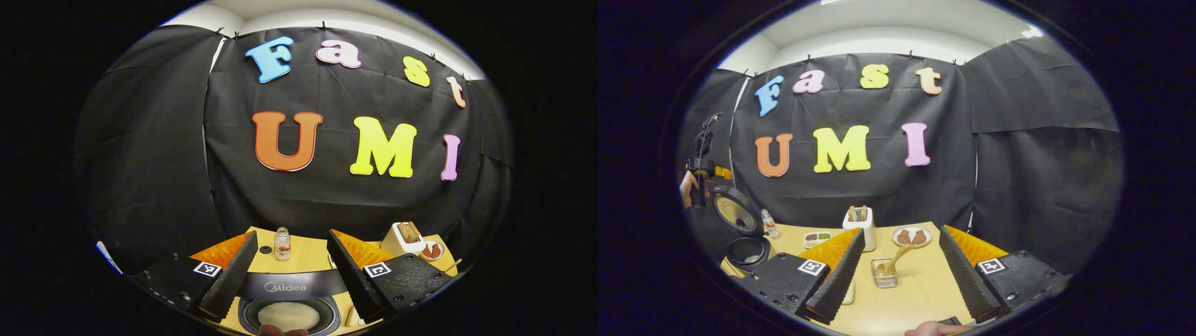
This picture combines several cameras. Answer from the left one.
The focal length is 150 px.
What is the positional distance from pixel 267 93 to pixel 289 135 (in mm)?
252

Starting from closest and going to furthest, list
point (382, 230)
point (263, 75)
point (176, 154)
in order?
point (176, 154)
point (263, 75)
point (382, 230)

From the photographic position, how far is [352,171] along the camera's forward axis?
0.614 meters

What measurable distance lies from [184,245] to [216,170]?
0.522 meters

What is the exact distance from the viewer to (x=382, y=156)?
582 millimetres

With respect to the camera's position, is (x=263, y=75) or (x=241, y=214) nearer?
(x=263, y=75)

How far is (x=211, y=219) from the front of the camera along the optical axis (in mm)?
704

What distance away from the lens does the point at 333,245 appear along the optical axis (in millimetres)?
123

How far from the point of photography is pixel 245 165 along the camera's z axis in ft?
2.189

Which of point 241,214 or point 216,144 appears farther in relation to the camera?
point 241,214

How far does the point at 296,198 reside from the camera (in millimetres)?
665

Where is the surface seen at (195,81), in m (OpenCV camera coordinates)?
(-0.504, -0.492, 0.472)

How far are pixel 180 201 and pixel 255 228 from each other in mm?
403

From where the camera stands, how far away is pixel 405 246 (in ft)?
1.070

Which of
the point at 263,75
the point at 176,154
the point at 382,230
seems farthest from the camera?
the point at 382,230

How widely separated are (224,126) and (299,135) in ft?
1.208

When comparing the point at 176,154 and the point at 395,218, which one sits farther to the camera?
the point at 395,218

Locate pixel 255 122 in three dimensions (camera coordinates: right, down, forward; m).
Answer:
(-0.194, -0.240, 0.630)

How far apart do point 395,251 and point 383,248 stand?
10.6 cm

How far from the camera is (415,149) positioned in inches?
21.38

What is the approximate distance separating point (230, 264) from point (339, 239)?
9.5cm

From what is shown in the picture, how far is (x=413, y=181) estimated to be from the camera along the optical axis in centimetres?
57.4

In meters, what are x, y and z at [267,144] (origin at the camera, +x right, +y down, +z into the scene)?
(-0.137, -0.126, 0.644)
